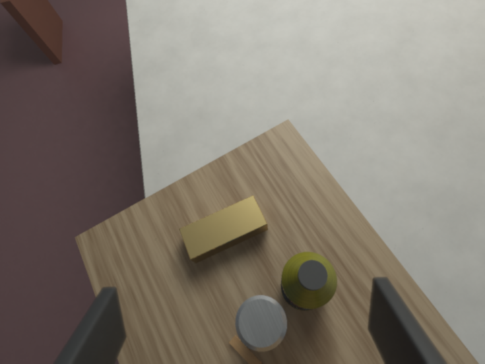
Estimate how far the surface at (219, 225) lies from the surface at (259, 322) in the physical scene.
About 174 millimeters
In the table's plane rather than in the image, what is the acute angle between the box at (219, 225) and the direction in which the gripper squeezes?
About 22 deg
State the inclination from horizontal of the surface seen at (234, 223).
About 0 deg
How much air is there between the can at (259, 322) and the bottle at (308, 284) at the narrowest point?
About 14 millimeters
